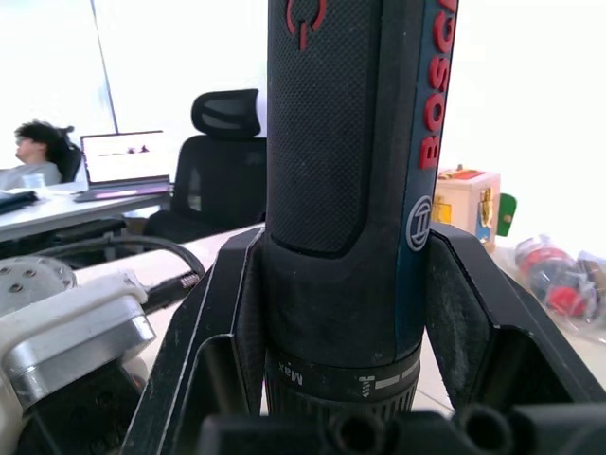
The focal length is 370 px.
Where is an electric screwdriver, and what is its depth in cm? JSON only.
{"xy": [358, 68], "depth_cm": 5.9}
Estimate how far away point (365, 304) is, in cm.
7.3
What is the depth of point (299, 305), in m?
0.076
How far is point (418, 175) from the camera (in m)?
0.066
